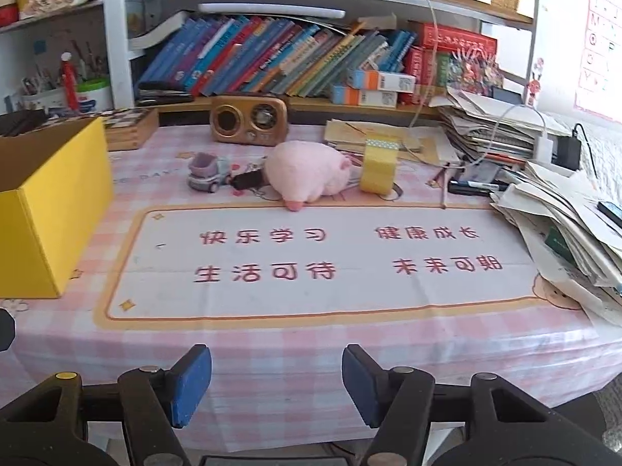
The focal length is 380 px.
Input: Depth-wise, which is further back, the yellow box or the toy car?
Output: toy car
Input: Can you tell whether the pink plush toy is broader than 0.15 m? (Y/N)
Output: N
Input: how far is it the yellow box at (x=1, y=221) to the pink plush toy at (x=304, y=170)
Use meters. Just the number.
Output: 0.331
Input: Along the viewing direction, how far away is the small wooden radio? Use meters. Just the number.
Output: 0.625
